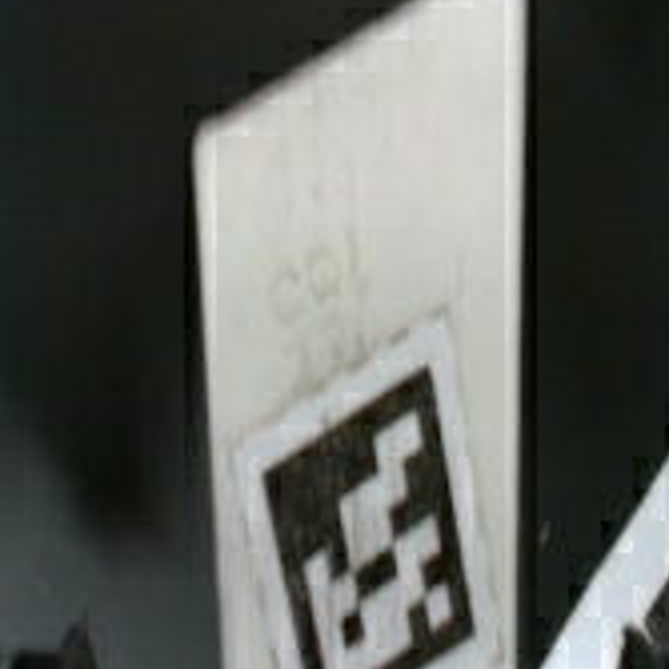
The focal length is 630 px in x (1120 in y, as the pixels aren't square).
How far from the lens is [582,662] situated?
12.0 centimetres

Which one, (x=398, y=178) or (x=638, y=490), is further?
(x=638, y=490)

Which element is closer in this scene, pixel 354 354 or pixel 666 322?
pixel 354 354

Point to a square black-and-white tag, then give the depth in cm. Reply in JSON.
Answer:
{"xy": [362, 578], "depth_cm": 7.2}

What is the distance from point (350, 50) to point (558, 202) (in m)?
0.057

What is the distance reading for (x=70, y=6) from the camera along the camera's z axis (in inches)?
3.57

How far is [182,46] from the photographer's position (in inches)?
3.71

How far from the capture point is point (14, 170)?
0.303 feet

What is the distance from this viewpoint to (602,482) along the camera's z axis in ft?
0.381

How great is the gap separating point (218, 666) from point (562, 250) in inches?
2.81

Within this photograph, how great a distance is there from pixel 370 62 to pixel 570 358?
64 mm

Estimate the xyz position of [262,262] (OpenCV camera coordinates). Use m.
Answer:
(-0.007, -0.004, 0.065)

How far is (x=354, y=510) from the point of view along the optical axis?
7.0cm

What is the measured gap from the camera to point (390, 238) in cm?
6.7

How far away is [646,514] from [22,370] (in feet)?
0.358

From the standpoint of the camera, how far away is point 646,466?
117 mm

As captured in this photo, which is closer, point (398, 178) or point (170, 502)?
point (398, 178)

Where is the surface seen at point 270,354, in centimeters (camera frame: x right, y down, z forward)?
(-0.7, 0.1, 6.6)
